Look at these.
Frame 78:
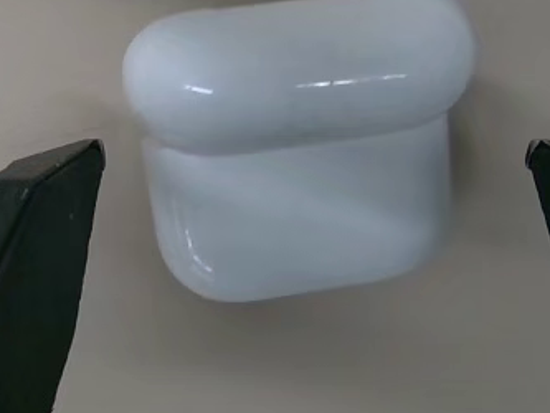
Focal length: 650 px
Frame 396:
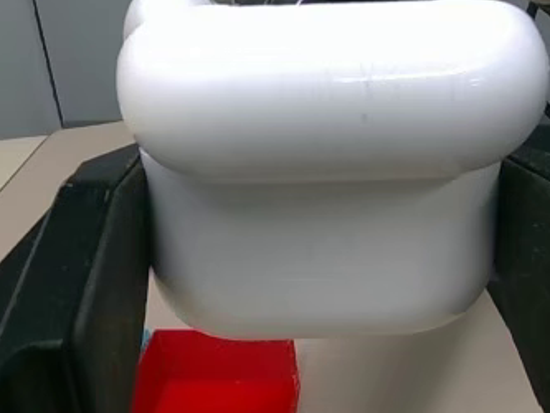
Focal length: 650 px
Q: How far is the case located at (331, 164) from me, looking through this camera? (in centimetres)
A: About 7.5 centimeters
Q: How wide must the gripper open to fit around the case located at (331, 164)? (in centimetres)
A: About 4.6 centimeters
